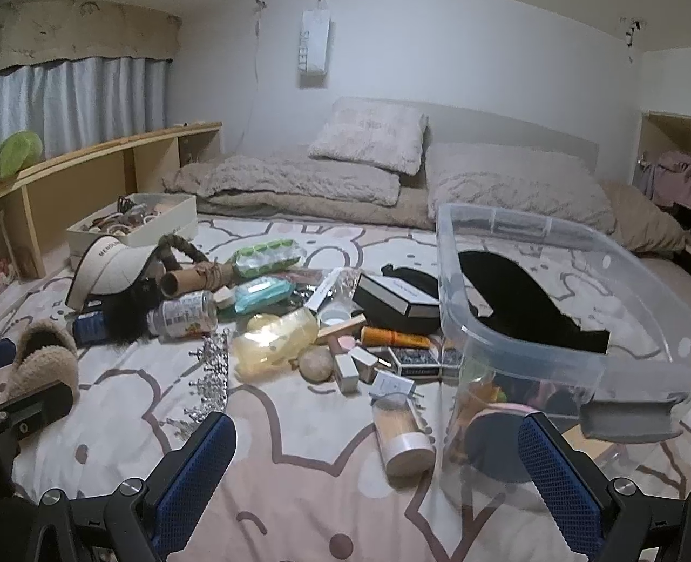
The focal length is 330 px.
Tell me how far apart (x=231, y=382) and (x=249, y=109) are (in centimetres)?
134.4

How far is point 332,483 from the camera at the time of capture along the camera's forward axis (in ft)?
0.909

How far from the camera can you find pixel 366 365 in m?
0.412

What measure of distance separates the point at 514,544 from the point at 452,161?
112.5 centimetres

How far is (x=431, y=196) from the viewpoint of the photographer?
1.018 metres

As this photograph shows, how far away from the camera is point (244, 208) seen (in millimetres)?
1039

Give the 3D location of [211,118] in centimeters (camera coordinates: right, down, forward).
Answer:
(-65.3, -79.1, 138.1)

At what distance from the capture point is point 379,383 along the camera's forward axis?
377 mm

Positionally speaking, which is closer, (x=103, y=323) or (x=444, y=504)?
(x=444, y=504)

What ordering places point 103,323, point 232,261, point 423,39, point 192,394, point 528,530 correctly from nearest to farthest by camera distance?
1. point 528,530
2. point 192,394
3. point 103,323
4. point 232,261
5. point 423,39

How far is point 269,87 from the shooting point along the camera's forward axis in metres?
1.284

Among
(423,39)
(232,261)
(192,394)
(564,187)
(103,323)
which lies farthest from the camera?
(423,39)

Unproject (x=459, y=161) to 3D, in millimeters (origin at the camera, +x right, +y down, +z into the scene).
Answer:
(386, -424, 1063)

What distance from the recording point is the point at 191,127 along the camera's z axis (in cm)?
117.4

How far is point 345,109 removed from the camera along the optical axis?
1.167 meters

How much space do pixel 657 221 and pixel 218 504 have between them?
1.457 meters

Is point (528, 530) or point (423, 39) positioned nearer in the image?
point (528, 530)

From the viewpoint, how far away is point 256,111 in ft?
4.406

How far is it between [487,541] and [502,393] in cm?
16.6

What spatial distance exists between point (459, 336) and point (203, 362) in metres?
0.392

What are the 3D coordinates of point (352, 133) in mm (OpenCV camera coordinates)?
(16, -522, 1099)

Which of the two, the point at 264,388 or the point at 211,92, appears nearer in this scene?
the point at 264,388

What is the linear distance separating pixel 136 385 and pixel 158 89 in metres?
1.515
